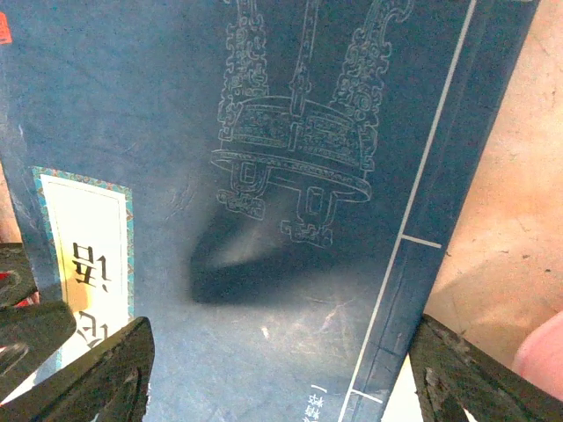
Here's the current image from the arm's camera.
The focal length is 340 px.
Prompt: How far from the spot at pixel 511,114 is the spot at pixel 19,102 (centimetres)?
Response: 13 centimeters

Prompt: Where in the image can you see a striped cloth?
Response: striped cloth not visible

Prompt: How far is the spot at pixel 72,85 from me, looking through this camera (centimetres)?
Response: 9 centimeters

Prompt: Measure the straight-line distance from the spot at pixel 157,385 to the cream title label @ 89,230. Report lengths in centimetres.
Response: 6 centimeters

